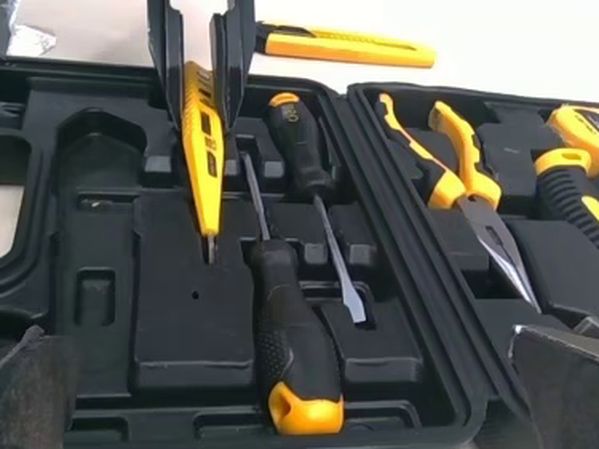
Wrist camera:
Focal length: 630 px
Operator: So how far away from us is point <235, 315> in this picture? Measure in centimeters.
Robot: 21.7
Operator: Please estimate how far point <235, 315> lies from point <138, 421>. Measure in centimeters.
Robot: 4.9
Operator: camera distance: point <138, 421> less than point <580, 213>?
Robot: Yes
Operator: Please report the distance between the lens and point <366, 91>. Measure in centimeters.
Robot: 35.8
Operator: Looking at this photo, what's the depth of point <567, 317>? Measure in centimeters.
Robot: 24.8
